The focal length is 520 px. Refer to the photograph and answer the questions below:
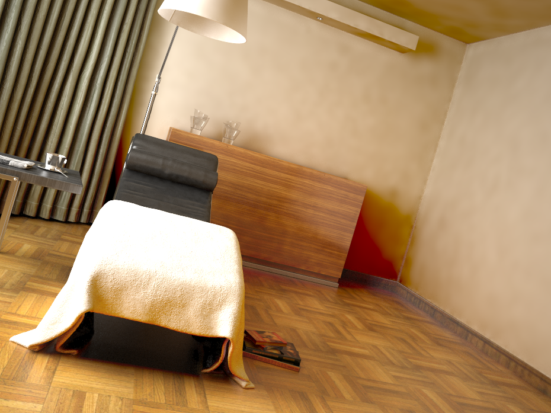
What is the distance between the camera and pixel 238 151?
13.4 feet

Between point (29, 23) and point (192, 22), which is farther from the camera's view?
point (29, 23)

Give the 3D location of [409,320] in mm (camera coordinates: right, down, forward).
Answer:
(1022, 865, 4055)

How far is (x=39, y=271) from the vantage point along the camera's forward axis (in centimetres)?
272

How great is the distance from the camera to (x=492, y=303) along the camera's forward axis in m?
3.82

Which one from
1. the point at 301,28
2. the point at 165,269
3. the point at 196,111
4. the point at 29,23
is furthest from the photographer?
the point at 301,28

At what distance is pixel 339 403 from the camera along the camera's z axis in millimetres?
2228

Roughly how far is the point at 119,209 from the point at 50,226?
1702 millimetres

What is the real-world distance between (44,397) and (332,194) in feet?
9.81

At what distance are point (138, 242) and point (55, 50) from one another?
6.62 feet

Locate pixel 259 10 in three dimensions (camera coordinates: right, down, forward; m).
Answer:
(-0.14, -1.68, 4.37)

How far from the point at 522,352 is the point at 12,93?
3658mm

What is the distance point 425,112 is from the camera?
4.88m

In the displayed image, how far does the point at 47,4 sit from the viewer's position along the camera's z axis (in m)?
3.24

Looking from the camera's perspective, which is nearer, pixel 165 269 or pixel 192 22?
pixel 165 269

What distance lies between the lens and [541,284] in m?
3.42

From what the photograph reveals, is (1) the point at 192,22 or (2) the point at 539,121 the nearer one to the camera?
(1) the point at 192,22

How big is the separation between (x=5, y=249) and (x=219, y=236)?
4.41 ft

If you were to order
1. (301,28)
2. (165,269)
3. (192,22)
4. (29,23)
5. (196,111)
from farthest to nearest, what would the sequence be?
(301,28)
(196,111)
(29,23)
(192,22)
(165,269)

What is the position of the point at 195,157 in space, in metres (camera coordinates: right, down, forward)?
(-0.53, -0.32, 3.43)

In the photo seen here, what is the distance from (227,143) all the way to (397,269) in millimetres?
2108

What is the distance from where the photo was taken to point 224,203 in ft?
13.5

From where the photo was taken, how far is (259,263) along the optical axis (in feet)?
14.1
